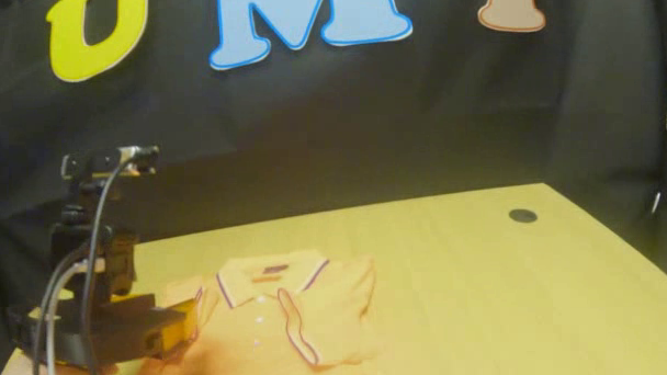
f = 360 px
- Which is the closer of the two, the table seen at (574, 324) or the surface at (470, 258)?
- the table seen at (574, 324)
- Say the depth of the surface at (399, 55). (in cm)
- about 57.6 cm
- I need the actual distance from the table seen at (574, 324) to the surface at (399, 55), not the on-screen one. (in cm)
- about 54.8 cm
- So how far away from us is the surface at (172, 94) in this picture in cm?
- about 59.3 cm
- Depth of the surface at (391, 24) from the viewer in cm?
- about 54.5 cm
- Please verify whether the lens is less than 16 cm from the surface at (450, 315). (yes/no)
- no
